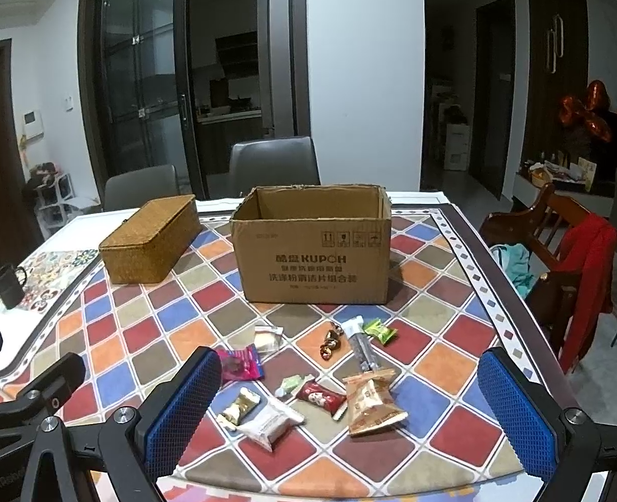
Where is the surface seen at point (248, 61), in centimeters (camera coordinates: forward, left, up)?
(329.0, 80.4, 231.1)

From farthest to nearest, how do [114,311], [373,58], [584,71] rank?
[584,71] > [373,58] > [114,311]

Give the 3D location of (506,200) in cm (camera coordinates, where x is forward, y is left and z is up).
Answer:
(247.1, -183.8, 48.6)

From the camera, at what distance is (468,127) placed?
316.4cm

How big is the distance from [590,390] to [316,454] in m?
1.381

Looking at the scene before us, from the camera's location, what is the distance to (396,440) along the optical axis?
0.285 metres

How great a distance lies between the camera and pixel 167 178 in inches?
42.84

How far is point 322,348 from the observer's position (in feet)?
1.323

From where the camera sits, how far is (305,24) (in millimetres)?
1266

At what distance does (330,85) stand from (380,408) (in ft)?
4.968

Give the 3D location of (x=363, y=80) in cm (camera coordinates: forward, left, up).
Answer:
(139.5, -25.5, 86.7)

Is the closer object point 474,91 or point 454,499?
point 454,499

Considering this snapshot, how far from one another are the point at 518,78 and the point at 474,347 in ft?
9.011

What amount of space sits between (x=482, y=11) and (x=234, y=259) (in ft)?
11.966

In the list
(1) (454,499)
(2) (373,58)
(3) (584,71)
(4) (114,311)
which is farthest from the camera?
(3) (584,71)

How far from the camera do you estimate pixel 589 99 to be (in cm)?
159.8

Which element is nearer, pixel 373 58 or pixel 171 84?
pixel 373 58

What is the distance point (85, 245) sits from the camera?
2.656 feet

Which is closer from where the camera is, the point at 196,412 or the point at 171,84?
the point at 196,412

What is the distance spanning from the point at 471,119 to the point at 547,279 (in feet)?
11.039

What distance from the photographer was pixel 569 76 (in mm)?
1590

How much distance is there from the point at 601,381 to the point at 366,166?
1658 mm

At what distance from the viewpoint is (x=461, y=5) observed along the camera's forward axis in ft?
8.493
